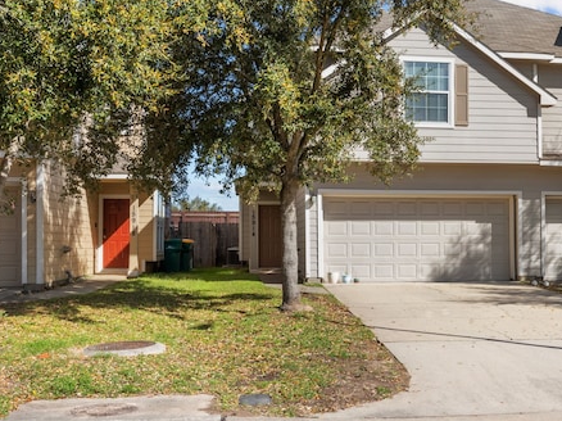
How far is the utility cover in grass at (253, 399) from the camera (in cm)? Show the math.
Edges: (238, 399), (272, 399)
Physical size ≈ 32.6 cm
Size in the image = 272 − 238 = 34 px
Focal length ≈ 640 px
Distance from the camera = focal length × physical size / size in the image = 640 × 32.6 / 34 = 613.6 cm
